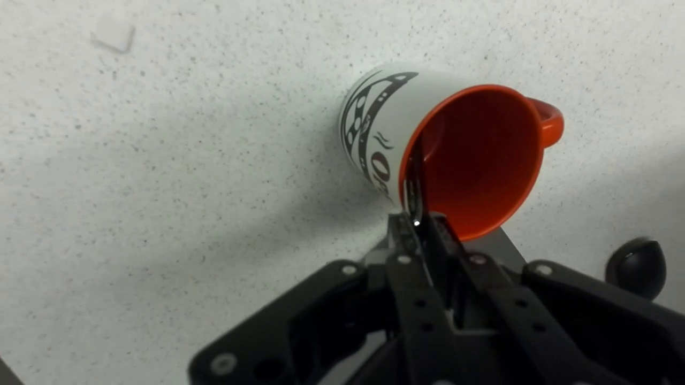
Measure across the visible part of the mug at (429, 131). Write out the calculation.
Actual size ≈ 12.3 cm
Endpoints: (351, 89), (532, 186)
Size in the image = √((532 − 351)² + (186 − 89)²) = 205 px
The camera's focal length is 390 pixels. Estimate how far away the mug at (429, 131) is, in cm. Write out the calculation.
Depth = focal length × actual size / size in the image = 390 × 12.3 / 205 = 23.4 cm
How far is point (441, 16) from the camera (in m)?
0.260
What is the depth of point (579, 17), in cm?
29.3
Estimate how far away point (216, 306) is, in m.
0.292
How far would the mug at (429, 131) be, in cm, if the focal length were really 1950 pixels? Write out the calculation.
Depth = focal length × actual size / size in the image = 1950 × 12.3 / 205 = 117.0 cm
